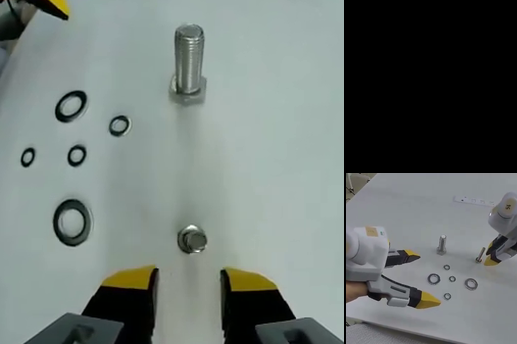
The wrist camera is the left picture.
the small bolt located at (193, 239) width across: 2cm
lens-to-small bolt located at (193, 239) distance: 14cm
